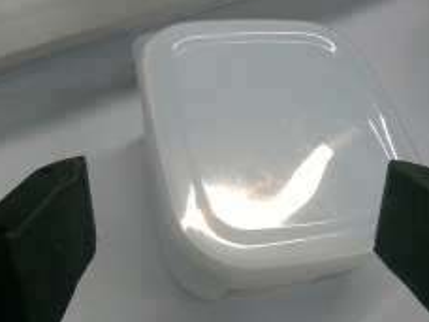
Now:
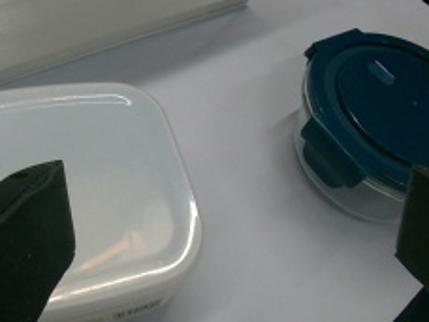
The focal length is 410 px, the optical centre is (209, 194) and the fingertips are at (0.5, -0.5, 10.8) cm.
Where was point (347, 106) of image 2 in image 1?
out of view
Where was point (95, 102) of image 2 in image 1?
[286, 40]
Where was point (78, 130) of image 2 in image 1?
[275, 69]
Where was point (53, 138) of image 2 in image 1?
[252, 76]
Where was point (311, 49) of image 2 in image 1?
out of view
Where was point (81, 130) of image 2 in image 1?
[278, 70]
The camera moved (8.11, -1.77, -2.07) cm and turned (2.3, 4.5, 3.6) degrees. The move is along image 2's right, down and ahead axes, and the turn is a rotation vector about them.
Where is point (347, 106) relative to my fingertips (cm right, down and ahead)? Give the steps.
Same point in image 1: out of view, so can't triangulate
Estimated depth: about 25.9 cm
Right of the camera = (x - centre x) * depth / focal length = (347 - 209) * 25.9 / 410 = 8.7 cm
Down from the camera = (y - centre y) * depth / focal length = (106 - 194) * 25.9 / 410 = -5.6 cm
From the fingertips = (right, down, depth) - fingertips = (8.7, -5.6, 25.9) - (0.5, -0.5, 10.8) = (8.2, -5.1, 15.1) cm
Between the fingers? no
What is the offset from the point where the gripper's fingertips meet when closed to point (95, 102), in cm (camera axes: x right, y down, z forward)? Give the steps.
Same point in image 1: (286, 40)
Lens distortion: small
Without the rotation = (286, 40) rotated by (-2.3, -4.5, -3.6) degrees = (243, 57)
Disparity in x = 243 - 95 = 148 px
Pixels from centre = 243 - 209 = 34 px
Depth = (focal length * move right - pixels from centre * move ahead) / disparity = (410 * 8.11 - 34 * (-2.07)) / 148 = (3325.1 - (-70.38)) / 148 = 3395.48 / 148 = 22.9 cm
Right of the camera = (x - centre x) * depth / focal length = (95 - 209) * 22.9 / 410 = -6.4 cm
Down from the camera = (y - centre y) * depth / focal length = (102 - 194) * 22.9 / 410 = -5.1 cm
From the fingertips = (right, down, depth) - fingertips = (-6.4, -5.1, 22.9) - (0.5, -0.5, 10.8) = (-6.9, -4.6, 12.1) cm
Between the fingers? no
